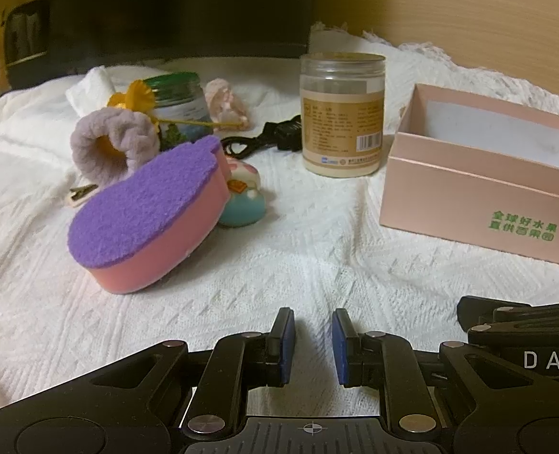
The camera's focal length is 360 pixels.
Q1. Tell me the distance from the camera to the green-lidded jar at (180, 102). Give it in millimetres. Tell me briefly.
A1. 316 mm from the camera.

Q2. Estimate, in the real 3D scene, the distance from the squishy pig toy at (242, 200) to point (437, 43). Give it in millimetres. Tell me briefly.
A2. Close to 377 mm.

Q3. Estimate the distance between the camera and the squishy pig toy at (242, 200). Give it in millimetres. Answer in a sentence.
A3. I'd estimate 230 mm.

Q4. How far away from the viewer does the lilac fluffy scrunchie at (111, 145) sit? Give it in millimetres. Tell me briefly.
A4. Roughly 272 mm from the viewpoint.

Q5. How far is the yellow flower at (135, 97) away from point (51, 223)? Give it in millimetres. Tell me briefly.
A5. About 134 mm, straight-line.

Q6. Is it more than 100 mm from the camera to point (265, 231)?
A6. yep

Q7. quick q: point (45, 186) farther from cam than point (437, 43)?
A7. nope

